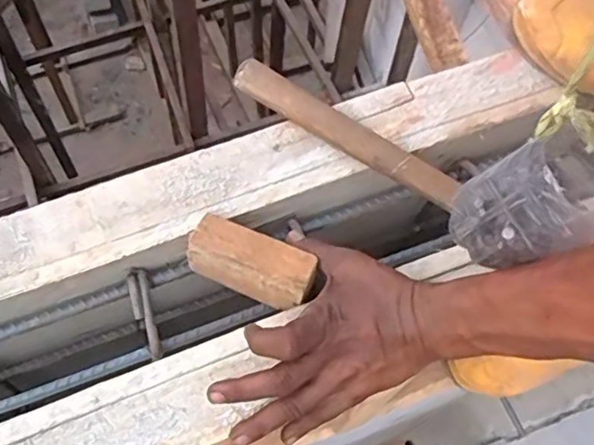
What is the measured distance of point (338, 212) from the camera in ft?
1.820

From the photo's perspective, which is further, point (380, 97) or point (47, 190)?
point (47, 190)

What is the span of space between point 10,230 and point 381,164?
315 millimetres

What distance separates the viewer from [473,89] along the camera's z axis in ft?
1.896

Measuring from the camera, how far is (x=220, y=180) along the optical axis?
20.25 inches

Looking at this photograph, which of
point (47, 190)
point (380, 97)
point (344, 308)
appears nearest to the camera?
point (344, 308)

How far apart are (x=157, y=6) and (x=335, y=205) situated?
7.314 feet

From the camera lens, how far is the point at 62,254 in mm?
476

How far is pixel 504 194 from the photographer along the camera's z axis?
0.383m

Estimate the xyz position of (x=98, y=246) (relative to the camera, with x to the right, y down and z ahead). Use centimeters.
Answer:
(-16.4, 1.9, 48.1)

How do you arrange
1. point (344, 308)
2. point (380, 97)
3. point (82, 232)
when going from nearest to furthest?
1. point (344, 308)
2. point (82, 232)
3. point (380, 97)

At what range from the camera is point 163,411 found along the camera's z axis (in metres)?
0.431

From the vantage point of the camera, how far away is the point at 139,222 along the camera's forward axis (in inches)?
19.40

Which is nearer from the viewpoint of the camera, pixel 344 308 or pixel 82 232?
pixel 344 308

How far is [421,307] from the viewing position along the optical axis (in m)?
0.428

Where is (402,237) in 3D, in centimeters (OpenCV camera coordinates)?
(11.4, 1.8, 66.6)

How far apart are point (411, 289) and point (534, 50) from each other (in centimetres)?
28.1

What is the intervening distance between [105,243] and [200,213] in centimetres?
8.2

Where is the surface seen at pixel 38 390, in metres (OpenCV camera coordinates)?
(-0.208, 0.134, 0.457)

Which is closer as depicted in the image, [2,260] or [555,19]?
[2,260]

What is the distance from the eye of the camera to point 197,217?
0.500 m

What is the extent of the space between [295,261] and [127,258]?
0.142 meters

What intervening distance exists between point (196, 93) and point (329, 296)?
173.2cm
